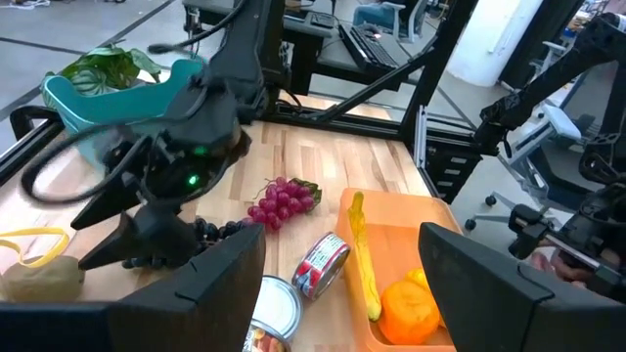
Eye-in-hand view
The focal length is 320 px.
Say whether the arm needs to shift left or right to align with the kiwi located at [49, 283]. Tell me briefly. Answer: Left, no doubt.
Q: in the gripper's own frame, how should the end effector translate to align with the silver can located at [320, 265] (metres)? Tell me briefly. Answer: Slide 0.005 m left and 0.170 m down.
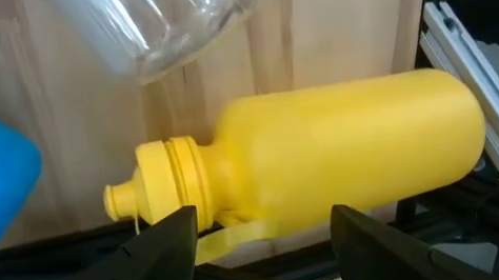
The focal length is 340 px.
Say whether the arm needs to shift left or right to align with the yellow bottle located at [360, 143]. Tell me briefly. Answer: Right, no doubt.
